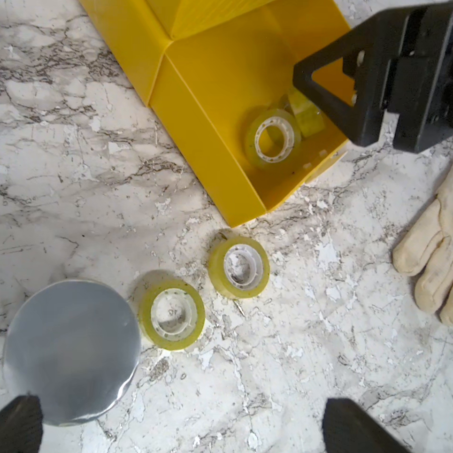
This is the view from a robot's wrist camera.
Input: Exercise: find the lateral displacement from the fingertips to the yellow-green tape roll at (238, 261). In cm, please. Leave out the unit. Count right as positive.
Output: +5.0
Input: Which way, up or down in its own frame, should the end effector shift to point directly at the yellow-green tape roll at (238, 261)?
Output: down
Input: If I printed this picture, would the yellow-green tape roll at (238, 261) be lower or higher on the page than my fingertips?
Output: higher
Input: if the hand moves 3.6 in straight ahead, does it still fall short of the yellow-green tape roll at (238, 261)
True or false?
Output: true
